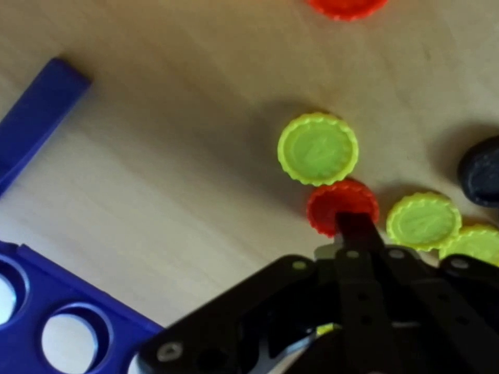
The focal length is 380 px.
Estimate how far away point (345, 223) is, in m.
0.156
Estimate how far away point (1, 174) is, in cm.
14.2
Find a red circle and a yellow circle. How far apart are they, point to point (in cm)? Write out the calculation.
Red circle: at (324, 206), depth ≈ 16.8 cm
Yellow circle: at (318, 149), depth ≈ 15.1 cm
Offset in the image plane ≈ 2.4 cm
Depth offset = 16.8 - 15.1 = 1.7 cm
Straight-line distance = √(offset in the image plane² + depth offset²) = √(2.4² + 1.7²) = 2.9 cm
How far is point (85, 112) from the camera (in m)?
0.157
